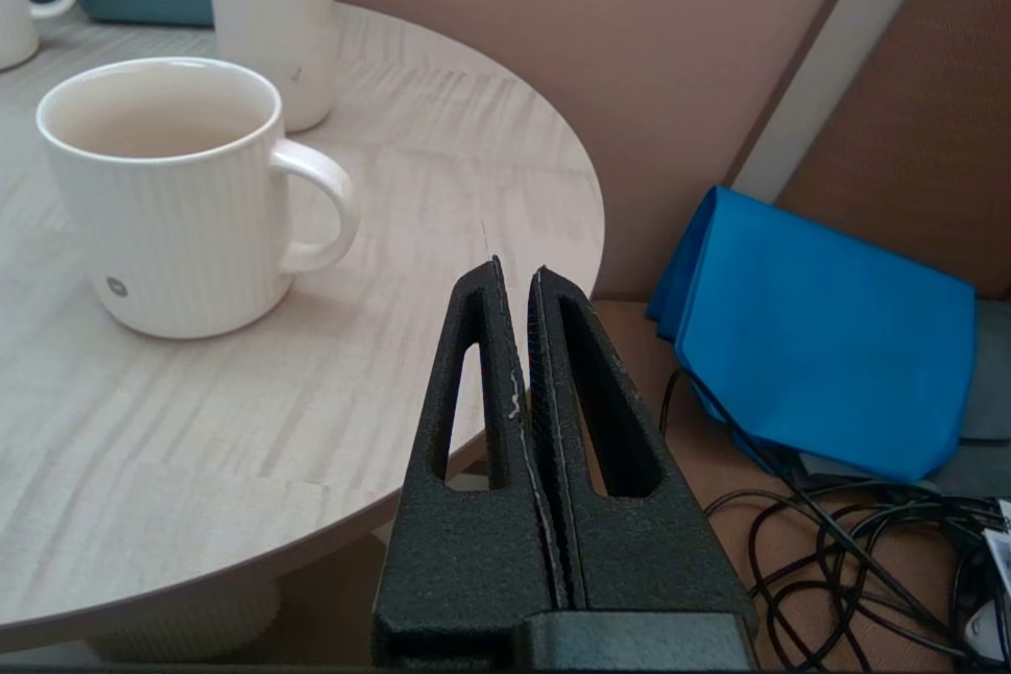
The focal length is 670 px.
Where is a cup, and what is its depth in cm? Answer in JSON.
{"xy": [166, 194], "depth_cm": 24.0}
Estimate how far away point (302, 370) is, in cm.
29.7
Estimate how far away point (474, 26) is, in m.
0.649
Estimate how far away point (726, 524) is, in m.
0.590
